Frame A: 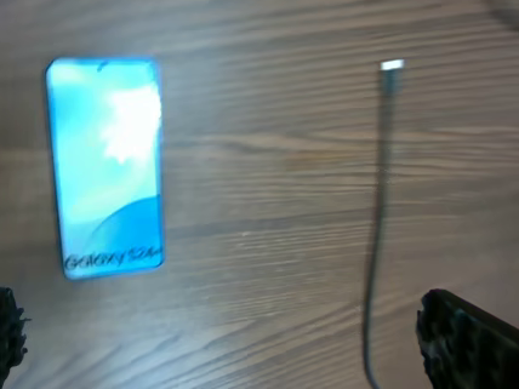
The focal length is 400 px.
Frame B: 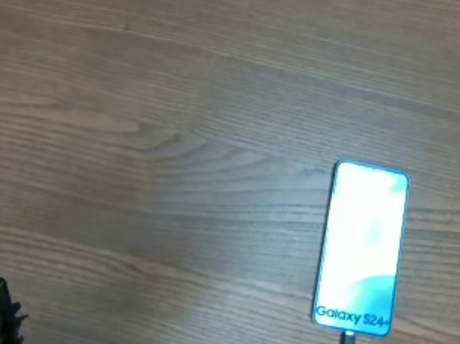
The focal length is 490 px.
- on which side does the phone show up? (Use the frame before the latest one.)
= left
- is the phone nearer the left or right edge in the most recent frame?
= right
